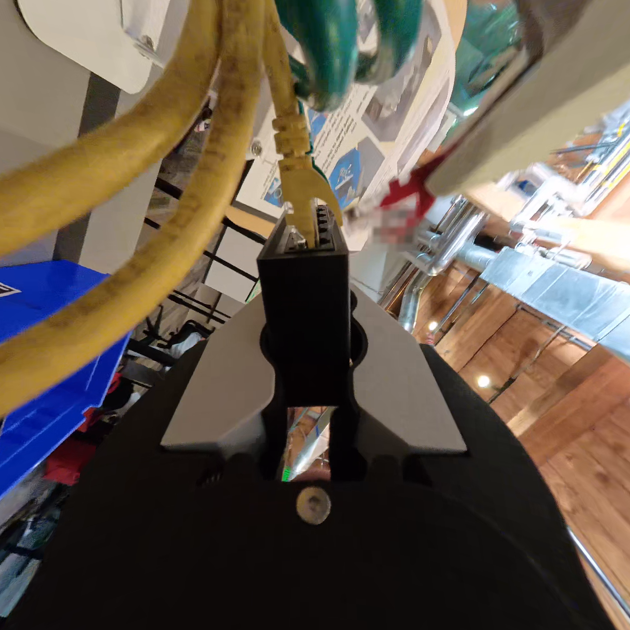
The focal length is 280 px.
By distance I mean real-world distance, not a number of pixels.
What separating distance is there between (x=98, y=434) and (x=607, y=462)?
13.226 ft

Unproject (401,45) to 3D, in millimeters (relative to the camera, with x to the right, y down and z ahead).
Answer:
(20, -61, 64)

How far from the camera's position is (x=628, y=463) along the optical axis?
1.788 m

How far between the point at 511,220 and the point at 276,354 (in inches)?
116.30

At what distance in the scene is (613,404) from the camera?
6.347 ft

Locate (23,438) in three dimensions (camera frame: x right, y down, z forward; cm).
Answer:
(-34.4, 14.5, 32.6)

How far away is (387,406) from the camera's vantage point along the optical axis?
73 mm

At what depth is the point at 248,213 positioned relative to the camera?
0.305 metres

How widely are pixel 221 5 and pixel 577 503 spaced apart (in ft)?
9.493

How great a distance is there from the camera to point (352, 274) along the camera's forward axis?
4.821 m

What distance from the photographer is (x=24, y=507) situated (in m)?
2.473

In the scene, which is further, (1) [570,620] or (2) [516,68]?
(2) [516,68]

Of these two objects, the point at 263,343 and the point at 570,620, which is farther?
the point at 263,343

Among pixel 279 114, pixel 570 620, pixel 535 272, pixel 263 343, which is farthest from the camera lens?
pixel 535 272

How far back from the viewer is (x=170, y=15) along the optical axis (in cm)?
32.6

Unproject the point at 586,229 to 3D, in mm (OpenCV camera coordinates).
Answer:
(2037, -644, 2130)

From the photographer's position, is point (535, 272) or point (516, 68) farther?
point (535, 272)

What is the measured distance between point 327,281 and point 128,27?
1.271 ft

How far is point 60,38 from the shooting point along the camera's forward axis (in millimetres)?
223

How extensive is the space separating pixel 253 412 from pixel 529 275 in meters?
2.524

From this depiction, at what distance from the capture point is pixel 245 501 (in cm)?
5.0

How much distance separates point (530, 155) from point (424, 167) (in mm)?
22

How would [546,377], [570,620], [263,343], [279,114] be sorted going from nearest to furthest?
1. [570,620]
2. [279,114]
3. [263,343]
4. [546,377]
